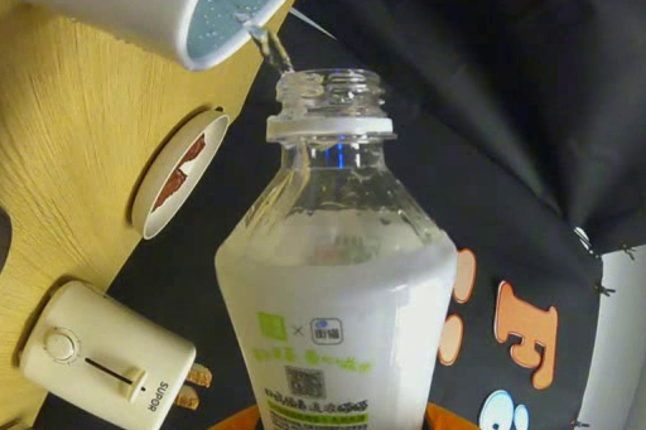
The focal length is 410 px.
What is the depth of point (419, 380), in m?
0.096
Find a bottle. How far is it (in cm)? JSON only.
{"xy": [332, 261], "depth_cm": 7.9}
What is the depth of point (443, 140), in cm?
107.6
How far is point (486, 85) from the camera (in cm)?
96.4
